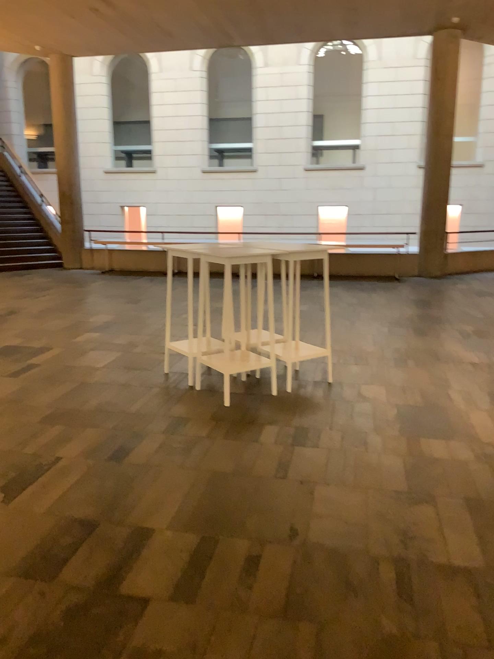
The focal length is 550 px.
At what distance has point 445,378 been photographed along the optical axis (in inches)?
191

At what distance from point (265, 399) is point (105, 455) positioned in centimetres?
146

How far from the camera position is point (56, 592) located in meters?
2.19

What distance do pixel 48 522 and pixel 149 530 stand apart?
50cm

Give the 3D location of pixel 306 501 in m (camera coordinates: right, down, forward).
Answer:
(0.32, 0.94, 2.87)

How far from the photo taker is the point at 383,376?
16.0ft

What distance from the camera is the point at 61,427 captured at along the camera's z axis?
3.79 meters

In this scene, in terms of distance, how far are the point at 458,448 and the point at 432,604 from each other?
1.56 meters

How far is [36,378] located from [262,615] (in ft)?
11.1

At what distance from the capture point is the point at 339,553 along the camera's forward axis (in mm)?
2449

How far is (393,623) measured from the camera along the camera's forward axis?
205 centimetres

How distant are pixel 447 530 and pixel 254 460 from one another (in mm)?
1166

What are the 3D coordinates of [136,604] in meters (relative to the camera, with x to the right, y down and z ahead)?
(-0.43, 1.10, 2.13)

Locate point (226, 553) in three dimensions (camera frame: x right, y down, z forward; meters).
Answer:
(-0.09, 1.03, 2.44)

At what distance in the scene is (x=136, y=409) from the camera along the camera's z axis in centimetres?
412

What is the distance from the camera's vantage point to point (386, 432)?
3.76 meters

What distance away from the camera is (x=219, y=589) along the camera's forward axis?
7.27 feet

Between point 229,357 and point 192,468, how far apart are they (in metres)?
1.34
